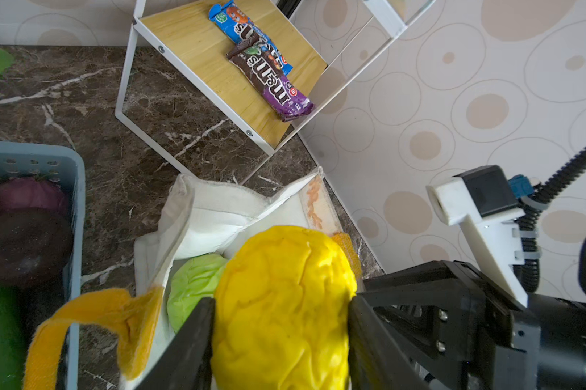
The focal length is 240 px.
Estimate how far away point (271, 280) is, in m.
0.087
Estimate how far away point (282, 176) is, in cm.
52.1
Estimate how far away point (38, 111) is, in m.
0.315
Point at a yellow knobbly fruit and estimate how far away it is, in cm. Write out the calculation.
Position in the image: (286, 291)
Endpoints: (215, 306), (347, 312)
Apparent span = sqrt((347 - 215)^2 + (312 - 306)^2) = 132 px
True span ≈ 4.7 cm
Distance = focal length * true span / apparent span = 240 * 4.7 / 132 = 8.5 cm
